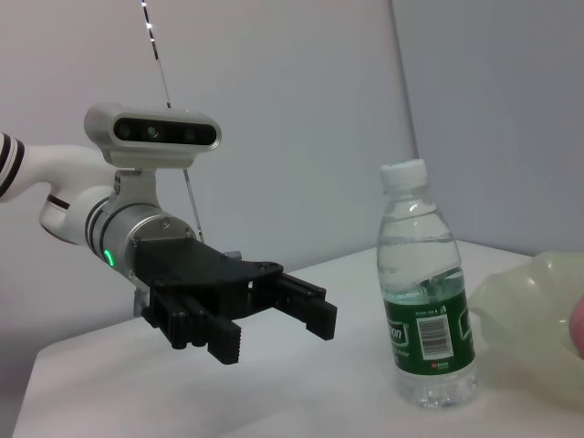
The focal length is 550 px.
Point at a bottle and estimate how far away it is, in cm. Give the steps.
Position in the image: (418, 255)
Edge pixels: (403, 162), (441, 406)
Size in the image = √((441 - 403)² + (406 - 162)²) = 247 px
Physical size ≈ 17.6 cm
Depth = focal length × physical size / size in the image = 550 × 17.6 / 247 = 39.2 cm
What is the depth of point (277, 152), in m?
0.826
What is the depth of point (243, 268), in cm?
34.1
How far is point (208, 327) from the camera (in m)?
0.283
